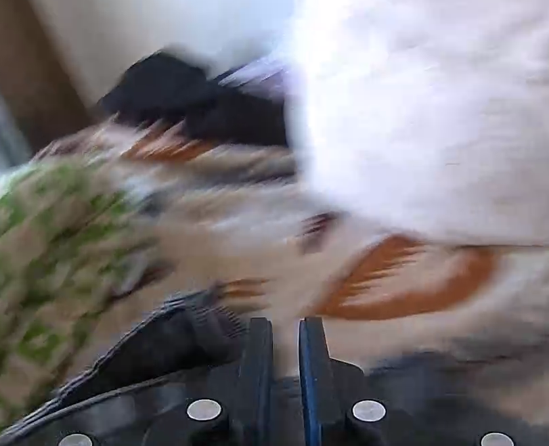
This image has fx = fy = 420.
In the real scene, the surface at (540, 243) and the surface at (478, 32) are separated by 18.5 cm, point to point.
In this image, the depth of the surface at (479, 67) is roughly 28.4 cm.
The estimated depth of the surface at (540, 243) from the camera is 29.8 cm.
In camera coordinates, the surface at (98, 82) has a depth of 105.4 cm.
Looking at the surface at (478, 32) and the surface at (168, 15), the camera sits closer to the surface at (478, 32).
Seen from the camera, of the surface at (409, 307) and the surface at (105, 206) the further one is the surface at (105, 206).
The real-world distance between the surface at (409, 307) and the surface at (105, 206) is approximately 33.3 cm.
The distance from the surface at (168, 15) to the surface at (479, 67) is 76.6 cm.
